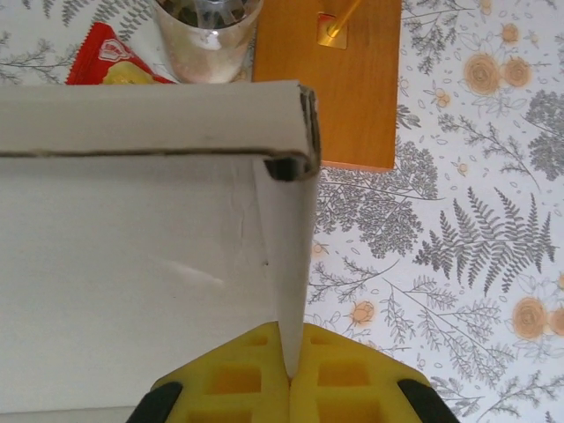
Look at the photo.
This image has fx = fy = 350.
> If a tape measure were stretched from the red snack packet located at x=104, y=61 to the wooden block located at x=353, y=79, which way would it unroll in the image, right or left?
right
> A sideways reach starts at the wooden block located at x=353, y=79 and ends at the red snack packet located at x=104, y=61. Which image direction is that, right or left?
left
